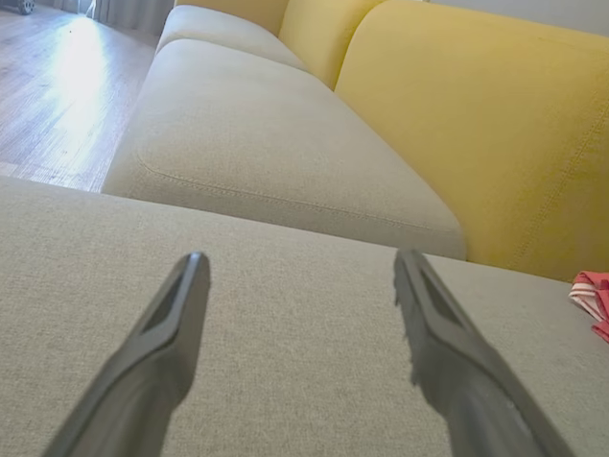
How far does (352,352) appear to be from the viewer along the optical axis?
320 mm

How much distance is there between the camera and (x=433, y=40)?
3.582ft

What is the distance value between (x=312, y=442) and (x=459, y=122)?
79.7 centimetres

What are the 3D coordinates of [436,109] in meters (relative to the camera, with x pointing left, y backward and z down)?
(-0.283, -1.007, -0.254)

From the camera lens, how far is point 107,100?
184.0cm

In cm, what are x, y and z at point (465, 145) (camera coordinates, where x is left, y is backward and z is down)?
(-30.2, -88.4, -15.6)

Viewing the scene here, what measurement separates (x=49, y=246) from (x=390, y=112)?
3.319 feet

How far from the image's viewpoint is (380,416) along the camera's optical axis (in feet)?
0.92

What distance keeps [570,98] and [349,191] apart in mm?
353

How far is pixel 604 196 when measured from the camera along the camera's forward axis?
0.69 metres

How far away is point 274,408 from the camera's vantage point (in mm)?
262

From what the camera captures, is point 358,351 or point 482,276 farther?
point 482,276

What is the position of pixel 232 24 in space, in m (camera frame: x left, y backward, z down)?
(0.336, -2.171, -0.951)

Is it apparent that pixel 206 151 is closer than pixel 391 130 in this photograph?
Yes

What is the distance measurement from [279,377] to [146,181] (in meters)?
0.41

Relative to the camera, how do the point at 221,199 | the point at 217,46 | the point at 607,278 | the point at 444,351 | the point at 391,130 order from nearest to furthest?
the point at 444,351
the point at 607,278
the point at 221,199
the point at 391,130
the point at 217,46

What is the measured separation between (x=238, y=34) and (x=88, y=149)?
0.88m

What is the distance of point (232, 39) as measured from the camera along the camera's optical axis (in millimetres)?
1765

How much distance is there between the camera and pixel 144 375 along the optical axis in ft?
0.24

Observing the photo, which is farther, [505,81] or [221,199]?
[505,81]

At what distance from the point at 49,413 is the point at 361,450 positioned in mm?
159

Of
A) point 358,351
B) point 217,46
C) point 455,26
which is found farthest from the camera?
point 217,46

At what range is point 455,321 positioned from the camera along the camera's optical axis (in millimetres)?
85
